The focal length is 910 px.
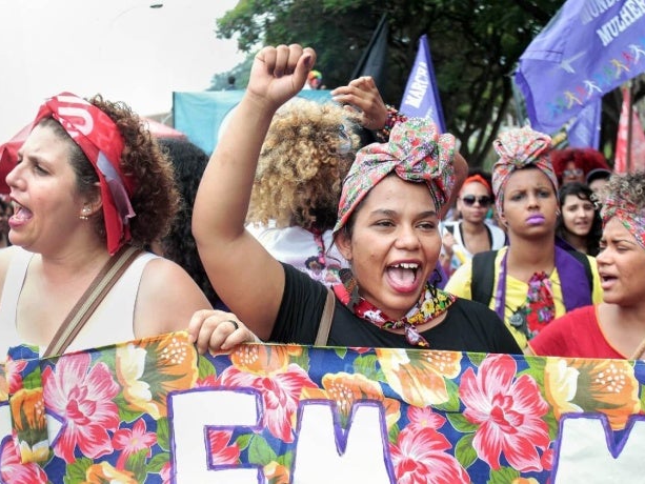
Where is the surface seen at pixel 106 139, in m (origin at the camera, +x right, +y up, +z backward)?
(-0.61, 0.29, -2.58)

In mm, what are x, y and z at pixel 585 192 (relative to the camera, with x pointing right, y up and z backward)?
(1549, 294, -5375)

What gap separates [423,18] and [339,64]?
2173 millimetres

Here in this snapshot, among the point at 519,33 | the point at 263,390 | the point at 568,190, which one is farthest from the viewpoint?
the point at 519,33

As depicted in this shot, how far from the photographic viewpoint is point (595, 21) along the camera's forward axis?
6.14 meters

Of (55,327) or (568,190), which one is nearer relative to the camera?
(55,327)

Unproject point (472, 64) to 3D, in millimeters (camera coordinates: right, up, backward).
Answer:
(3067, 3614, -18586)

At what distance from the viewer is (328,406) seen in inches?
84.4

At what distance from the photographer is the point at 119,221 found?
8.58 feet

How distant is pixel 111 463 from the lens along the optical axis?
2.23m

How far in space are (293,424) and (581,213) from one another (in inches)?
140

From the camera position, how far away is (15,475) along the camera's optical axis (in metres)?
2.26

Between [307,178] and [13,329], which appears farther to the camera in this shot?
[307,178]

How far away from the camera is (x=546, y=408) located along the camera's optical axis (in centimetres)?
205

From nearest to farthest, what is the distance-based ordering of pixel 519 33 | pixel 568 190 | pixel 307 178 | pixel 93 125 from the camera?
pixel 93 125 < pixel 307 178 < pixel 568 190 < pixel 519 33

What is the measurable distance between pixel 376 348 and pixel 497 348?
0.40 meters

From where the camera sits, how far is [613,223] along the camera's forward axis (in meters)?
3.07

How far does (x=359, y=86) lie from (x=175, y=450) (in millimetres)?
1228

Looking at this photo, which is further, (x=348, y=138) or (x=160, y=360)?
(x=348, y=138)

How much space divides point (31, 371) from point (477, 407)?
109 centimetres

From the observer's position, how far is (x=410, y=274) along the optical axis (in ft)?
7.59

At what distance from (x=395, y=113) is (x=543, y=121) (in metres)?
3.54

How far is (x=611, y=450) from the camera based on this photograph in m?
2.01
